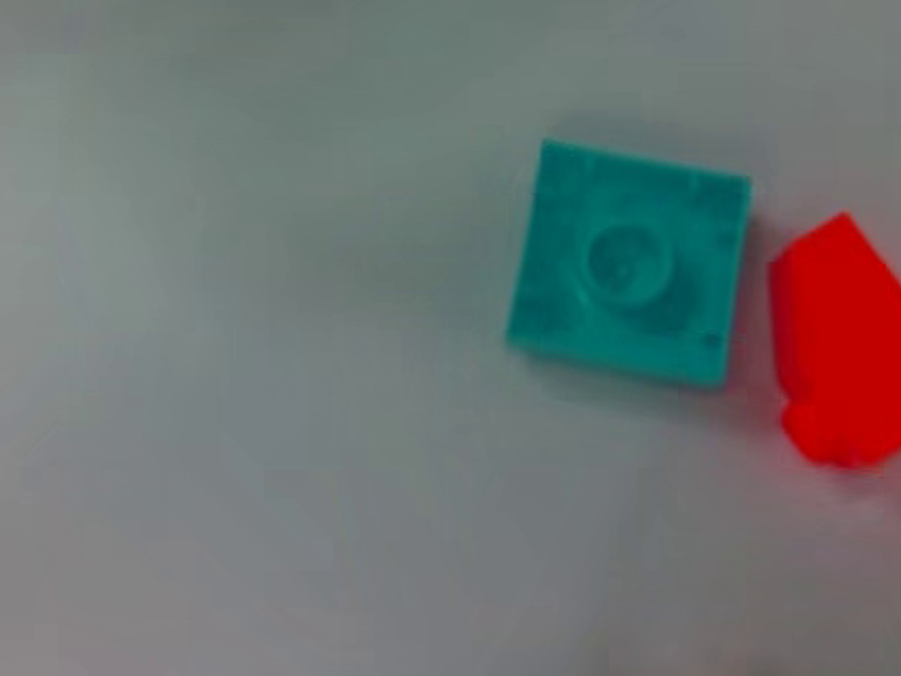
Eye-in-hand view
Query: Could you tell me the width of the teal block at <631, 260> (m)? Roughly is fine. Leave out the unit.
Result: 0.03
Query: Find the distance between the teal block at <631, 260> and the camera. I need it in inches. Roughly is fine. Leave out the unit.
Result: 8
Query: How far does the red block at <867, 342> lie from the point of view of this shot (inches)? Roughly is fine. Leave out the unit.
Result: 7
